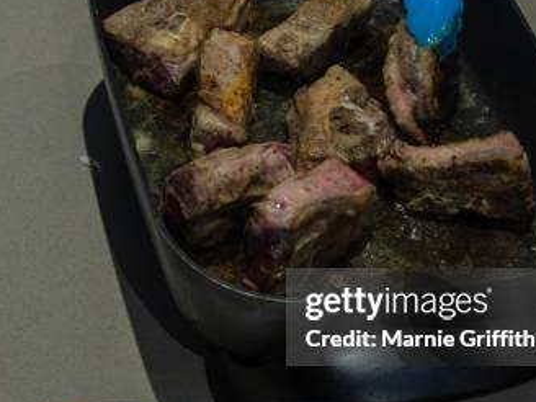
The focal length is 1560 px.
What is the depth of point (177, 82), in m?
1.057
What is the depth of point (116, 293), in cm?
102.3
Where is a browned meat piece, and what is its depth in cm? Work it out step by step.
Position in the image: (463, 177)
Endpoints: (381, 174), (531, 182)
Size in pixels = √((531 − 381)² + (182 − 174)²) = 150 px
Physical size ≈ 9.6 cm
Depth = focal length × physical size / size in pixels = 1560 × 9.6 / 150 = 99.8 cm
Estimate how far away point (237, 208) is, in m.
0.972
